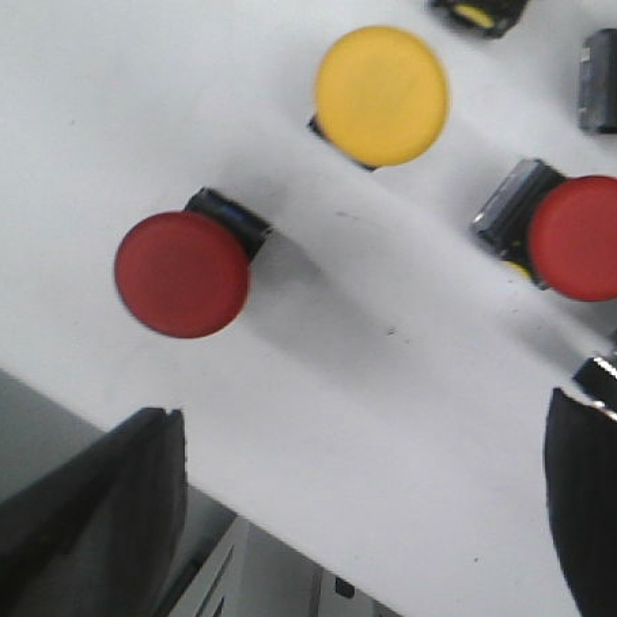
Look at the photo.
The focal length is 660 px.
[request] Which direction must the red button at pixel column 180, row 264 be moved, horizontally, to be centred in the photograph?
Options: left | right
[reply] right
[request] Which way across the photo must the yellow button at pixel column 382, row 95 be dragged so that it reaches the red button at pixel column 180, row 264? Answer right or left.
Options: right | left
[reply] left
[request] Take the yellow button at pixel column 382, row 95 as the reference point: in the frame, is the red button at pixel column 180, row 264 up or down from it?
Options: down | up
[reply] down
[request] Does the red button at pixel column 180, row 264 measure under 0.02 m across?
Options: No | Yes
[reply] No
